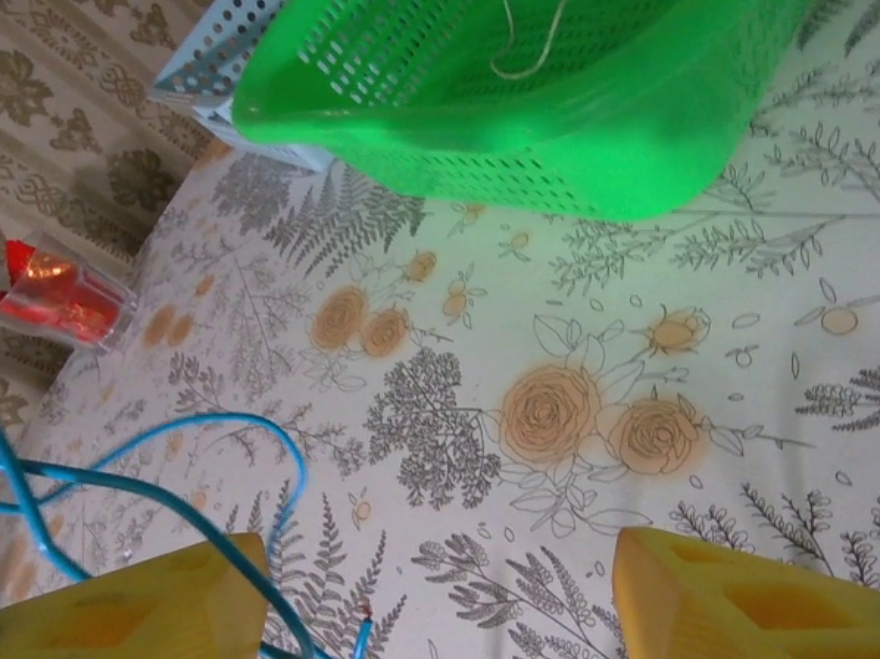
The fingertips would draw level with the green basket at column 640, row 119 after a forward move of 4.3 inches.
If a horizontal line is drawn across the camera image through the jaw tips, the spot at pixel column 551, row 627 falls below it.
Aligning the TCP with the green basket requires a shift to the right.
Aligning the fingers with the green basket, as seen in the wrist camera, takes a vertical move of 2.3 inches up.
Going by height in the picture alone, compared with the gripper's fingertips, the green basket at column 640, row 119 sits higher.
